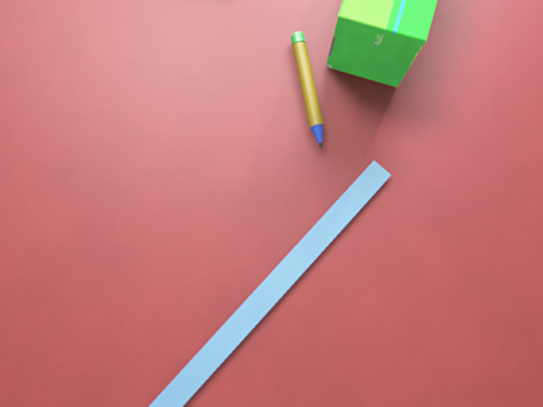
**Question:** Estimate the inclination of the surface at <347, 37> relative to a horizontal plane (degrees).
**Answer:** 90 deg

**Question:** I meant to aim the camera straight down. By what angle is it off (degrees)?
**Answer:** 11 deg

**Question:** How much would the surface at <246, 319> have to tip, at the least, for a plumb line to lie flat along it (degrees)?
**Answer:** 90 deg

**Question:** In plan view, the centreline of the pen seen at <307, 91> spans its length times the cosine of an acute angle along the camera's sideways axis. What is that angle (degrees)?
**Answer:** 80 deg

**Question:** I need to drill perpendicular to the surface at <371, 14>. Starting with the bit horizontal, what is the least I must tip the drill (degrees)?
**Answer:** 90 deg

